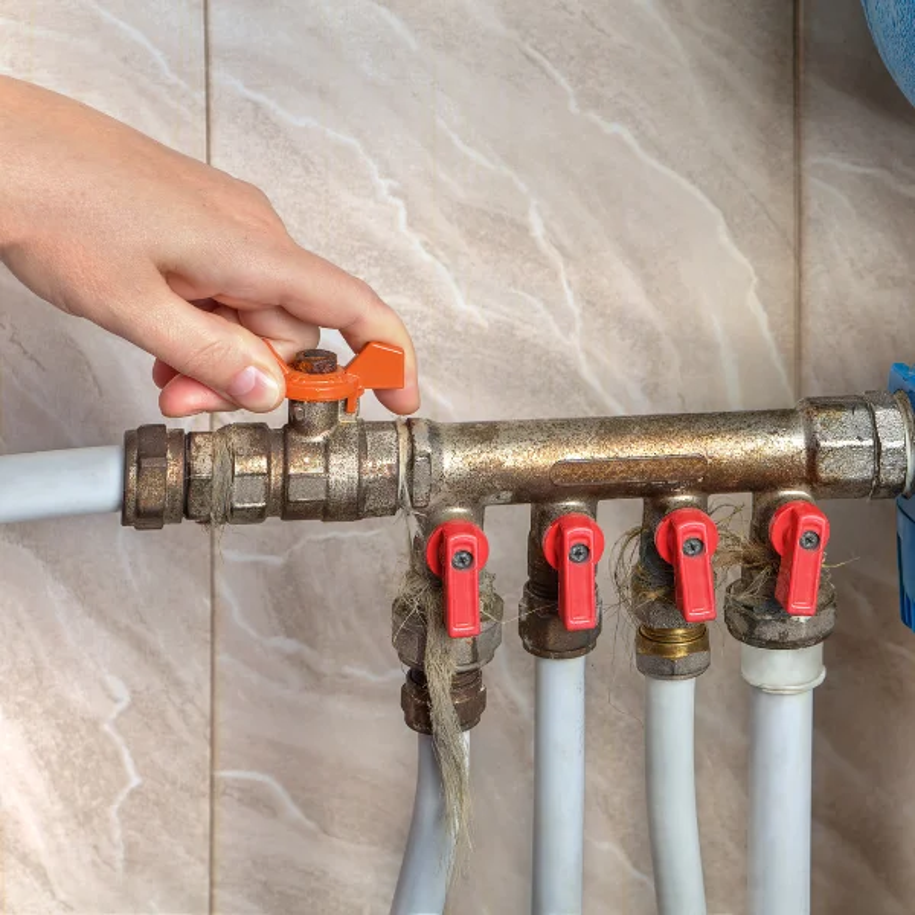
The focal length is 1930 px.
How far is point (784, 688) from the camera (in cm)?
63.8
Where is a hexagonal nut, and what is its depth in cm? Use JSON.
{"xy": [778, 621], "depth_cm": 62.9}
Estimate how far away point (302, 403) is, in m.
0.602
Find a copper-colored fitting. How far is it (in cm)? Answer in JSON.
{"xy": [661, 604], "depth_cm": 63.2}
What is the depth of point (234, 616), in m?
0.774
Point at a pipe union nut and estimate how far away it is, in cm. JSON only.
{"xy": [459, 647], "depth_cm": 62.1}
